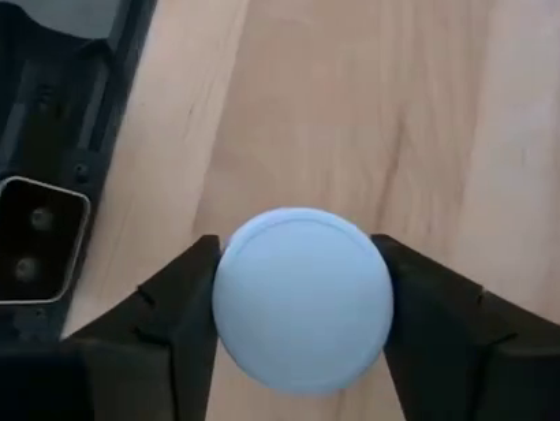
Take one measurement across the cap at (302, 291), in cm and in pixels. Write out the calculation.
True size: about 3.5 cm
Edges: (302, 208), (302, 392)
Apparent size = 392 - 208 = 184 px
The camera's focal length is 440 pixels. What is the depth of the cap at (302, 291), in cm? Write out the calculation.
Depth = focal length * true size / apparent size = 440 * 3.5 / 184 = 8.4 cm
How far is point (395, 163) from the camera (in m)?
0.14
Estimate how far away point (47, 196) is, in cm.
15.2
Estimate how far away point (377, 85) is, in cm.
15.0
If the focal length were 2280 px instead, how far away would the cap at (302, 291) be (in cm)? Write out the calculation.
Depth = focal length * true size / apparent size = 2280 * 3.5 / 184 = 43.4 cm
